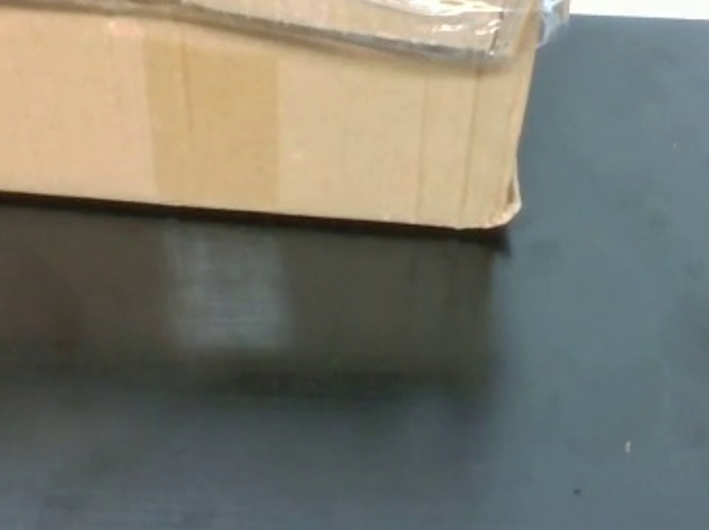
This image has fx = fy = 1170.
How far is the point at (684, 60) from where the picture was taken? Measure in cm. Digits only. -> 62.6
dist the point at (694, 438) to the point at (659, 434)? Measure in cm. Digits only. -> 1.3
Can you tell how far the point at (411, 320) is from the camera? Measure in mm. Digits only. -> 470
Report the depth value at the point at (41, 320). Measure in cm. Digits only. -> 46.1
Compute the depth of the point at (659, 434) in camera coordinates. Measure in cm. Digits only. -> 42.9
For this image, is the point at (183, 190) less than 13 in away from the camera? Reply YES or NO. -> NO
